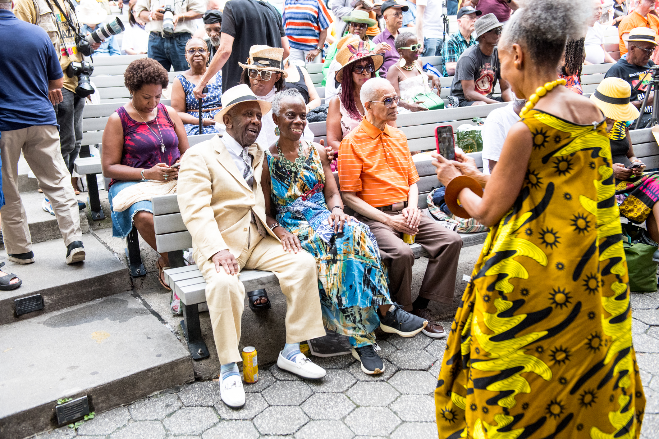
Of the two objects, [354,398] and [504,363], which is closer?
[504,363]

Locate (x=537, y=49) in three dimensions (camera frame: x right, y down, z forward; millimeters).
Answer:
(634, -519, 1591)

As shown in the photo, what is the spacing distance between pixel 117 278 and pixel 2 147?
117 cm

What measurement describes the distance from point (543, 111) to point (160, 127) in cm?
307

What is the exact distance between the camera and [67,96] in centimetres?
445

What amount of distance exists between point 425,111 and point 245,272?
282 cm

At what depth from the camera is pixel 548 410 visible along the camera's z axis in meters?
1.62

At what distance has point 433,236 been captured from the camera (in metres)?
3.54

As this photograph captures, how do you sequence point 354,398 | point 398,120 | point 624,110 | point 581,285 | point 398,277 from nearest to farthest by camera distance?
point 581,285
point 354,398
point 398,277
point 624,110
point 398,120

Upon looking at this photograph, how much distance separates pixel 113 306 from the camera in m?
3.39

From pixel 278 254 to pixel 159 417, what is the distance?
42.1 inches

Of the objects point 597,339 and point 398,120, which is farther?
point 398,120

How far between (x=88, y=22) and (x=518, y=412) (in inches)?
212

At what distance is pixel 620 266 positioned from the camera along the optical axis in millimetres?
1678

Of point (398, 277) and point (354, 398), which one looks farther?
point (398, 277)

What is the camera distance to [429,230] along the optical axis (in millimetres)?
3570

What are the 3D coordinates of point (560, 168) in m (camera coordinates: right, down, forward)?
(0.69, -0.15, 1.56)

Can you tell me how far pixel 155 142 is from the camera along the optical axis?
3.86 meters

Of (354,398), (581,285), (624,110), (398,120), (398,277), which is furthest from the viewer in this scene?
(398,120)

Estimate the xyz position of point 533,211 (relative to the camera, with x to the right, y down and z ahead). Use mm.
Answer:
(627, -24, 1597)

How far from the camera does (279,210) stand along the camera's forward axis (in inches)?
134

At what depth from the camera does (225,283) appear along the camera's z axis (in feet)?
9.00

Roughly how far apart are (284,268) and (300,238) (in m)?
0.32
